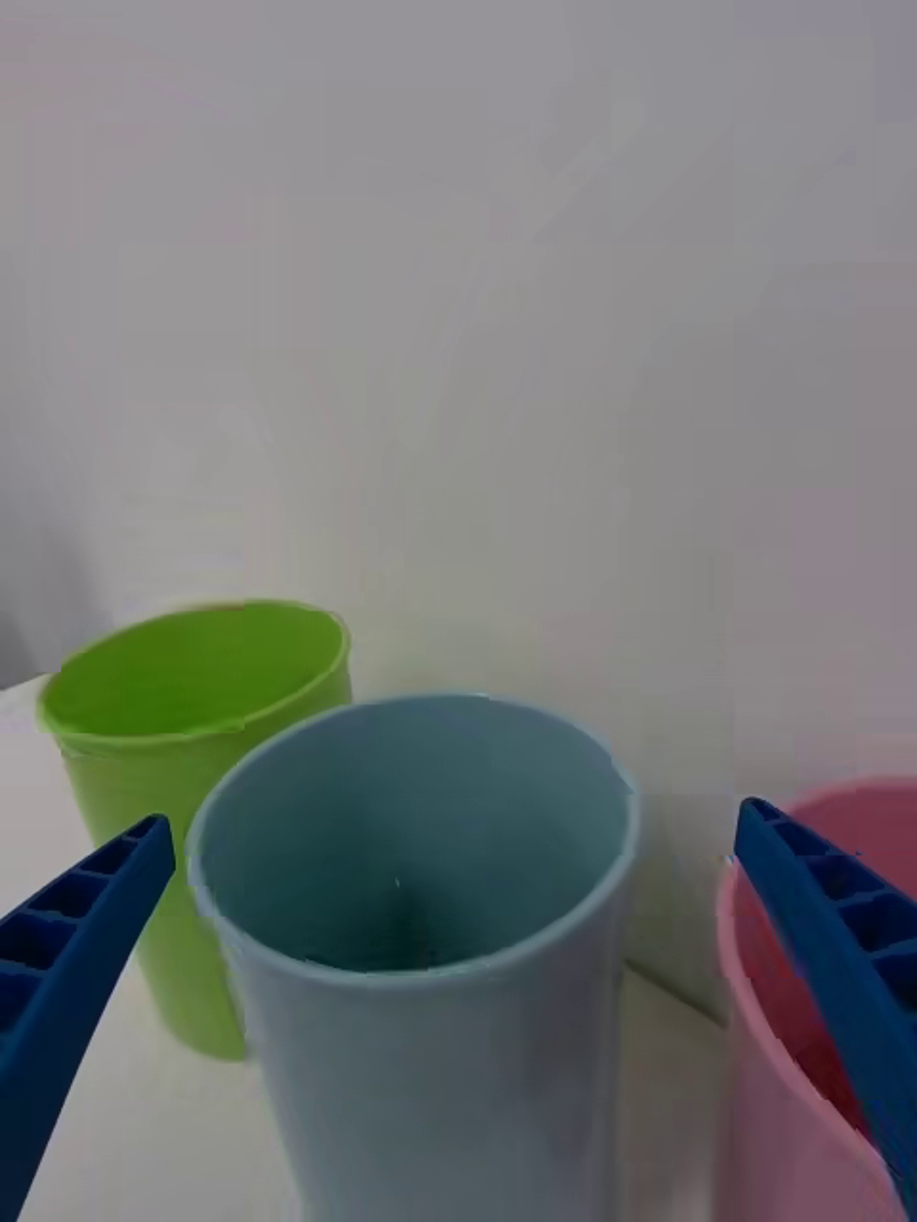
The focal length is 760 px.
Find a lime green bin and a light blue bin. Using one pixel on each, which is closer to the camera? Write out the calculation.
Lime green bin: pixel (163, 715), depth ≈ 47.0 cm
Light blue bin: pixel (467, 875), depth ≈ 37.0 cm
Depths: 37.0 < 47.0
Answer: light blue bin
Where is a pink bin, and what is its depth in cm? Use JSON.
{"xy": [791, 1131], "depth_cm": 18.4}
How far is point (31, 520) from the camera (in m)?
1.074
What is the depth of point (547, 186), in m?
0.327
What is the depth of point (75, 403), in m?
0.805
